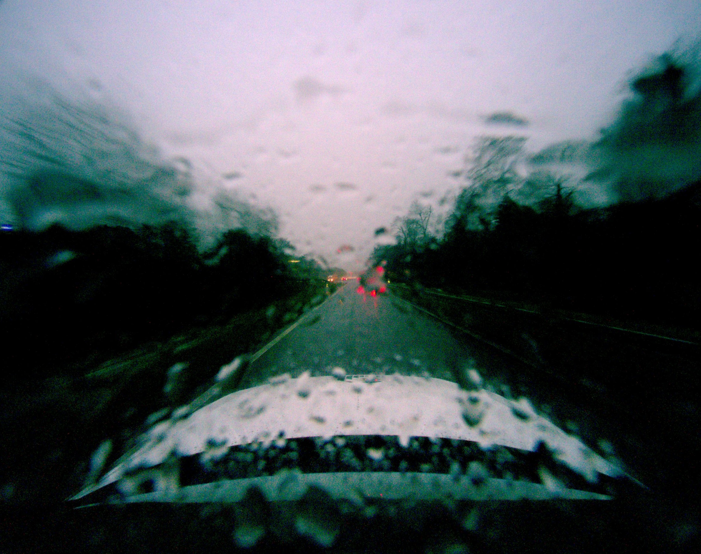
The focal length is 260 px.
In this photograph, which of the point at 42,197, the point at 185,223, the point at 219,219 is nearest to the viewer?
the point at 42,197

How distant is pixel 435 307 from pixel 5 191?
47.3 ft

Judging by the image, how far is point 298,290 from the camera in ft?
99.7

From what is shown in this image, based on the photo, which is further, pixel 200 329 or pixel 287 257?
pixel 287 257

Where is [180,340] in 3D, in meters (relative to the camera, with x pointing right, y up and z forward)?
(-4.68, -1.71, 7.00)

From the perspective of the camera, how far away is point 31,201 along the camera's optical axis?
7397 mm

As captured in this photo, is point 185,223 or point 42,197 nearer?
point 42,197

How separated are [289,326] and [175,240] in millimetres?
7059

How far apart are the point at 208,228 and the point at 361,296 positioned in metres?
16.5

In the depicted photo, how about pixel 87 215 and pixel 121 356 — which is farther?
pixel 87 215

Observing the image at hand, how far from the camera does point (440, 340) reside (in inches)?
243

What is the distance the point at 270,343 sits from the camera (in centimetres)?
620

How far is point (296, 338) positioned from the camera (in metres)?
6.72

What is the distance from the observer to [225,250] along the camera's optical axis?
16.7 m

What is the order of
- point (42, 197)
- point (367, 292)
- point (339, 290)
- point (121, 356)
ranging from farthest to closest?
point (339, 290)
point (367, 292)
point (42, 197)
point (121, 356)

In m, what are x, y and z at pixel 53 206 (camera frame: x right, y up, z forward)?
(-8.52, 1.92, 7.41)

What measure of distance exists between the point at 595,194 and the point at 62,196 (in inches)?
815

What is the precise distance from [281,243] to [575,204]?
1947 centimetres

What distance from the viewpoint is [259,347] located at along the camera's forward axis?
19.9 feet

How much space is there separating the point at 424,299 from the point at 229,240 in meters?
12.2

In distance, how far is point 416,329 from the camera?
7494mm

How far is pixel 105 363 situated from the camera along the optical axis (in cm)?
522

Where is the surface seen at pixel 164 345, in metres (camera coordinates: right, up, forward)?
(-4.64, -1.69, 6.39)
